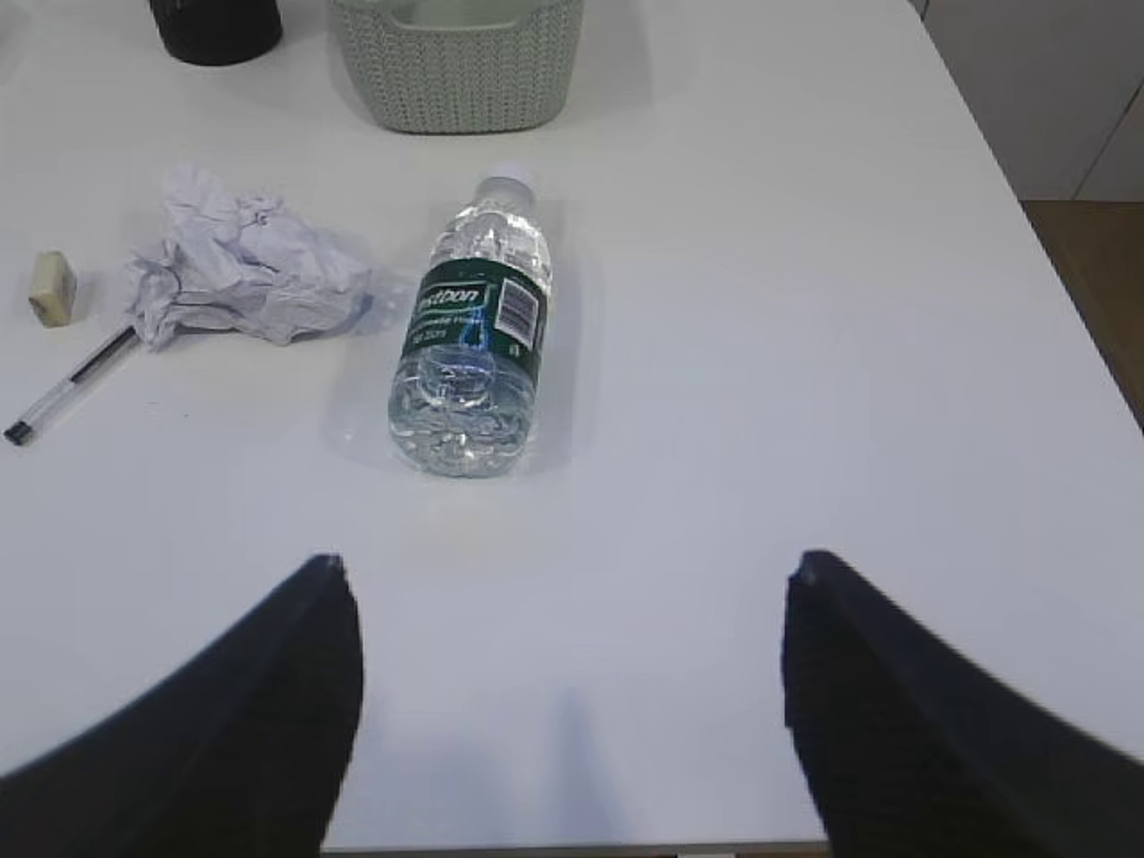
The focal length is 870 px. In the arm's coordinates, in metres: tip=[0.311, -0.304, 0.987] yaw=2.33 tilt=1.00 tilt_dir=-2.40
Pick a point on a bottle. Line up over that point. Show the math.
Bottle: pixel (462, 397)
Where the gripper would land: (540, 816)
Error right in the image: about -0.034 m
Error up in the image: about 0.149 m
Image right, in the arm's axes = (cos(yaw), sin(yaw)) = (cos(2.33), sin(2.33)) = (-0.688, 0.725)
Image up, in the arm's axes = (-sin(yaw), cos(yaw)) = (-0.725, -0.688)
Move = error right * image right + error up * image up = -0.034 * (-0.688, 0.725) + 0.149 * (-0.725, -0.688) = (-0.085, -0.127) m
New position = tip + move = (0.311, -0.304) + (-0.085, -0.127) = (0.226, -0.431) m
Distance to move = sqrt((-0.085)^2 + (-0.127)^2) = 0.153 m
Lined up to begin with (within 0.02 m)? 0.153 >= 0.02, so no
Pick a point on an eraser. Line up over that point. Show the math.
Eraser: pixel (54, 277)
Where the gripper would land: (540, 816)
Error right in the image: about -0.240 m
Error up in the image: about 0.244 m
Image right, in the arm's axes = (cos(yaw), sin(yaw)) = (cos(2.33), sin(2.33)) = (-0.688, 0.725)
Image up, in the arm's axes = (-sin(yaw), cos(yaw)) = (-0.725, -0.688)
Move = error right * image right + error up * image up = -0.240 * (-0.688, 0.725) + 0.244 * (-0.725, -0.688) = (-0.012, -0.342) m
New position = tip + move = (0.311, -0.304) + (-0.012, -0.342) = (0.299, -0.646) m
Distance to move = sqrt((-0.012)^2 + (-0.342)^2) = 0.342 m
Lined up to begin with (within 0.02 m)? 0.342 >= 0.02, so no
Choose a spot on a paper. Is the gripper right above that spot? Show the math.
Paper: pixel (240, 263)
Where the gripper would land: (540, 816)
Error right in the image: about -0.146 m
Error up in the image: about 0.242 m
Image right, in the arm's axes = (cos(yaw), sin(yaw)) = (cos(2.33), sin(2.33)) = (-0.688, 0.725)
Image up, in the arm's axes = (-sin(yaw), cos(yaw)) = (-0.725, -0.688)
Move = error right * image right + error up * image up = -0.146 * (-0.688, 0.725) + 0.242 * (-0.725, -0.688) = (-0.075, -0.272) m
New position = tip + move = (0.311, -0.304) + (-0.075, -0.272) = (0.236, -0.576) m
Distance to move = sqrt((-0.075)^2 + (-0.272)^2) = 0.282 m
Lined up (within 0.02 m)? 0.282 >= 0.02, so no
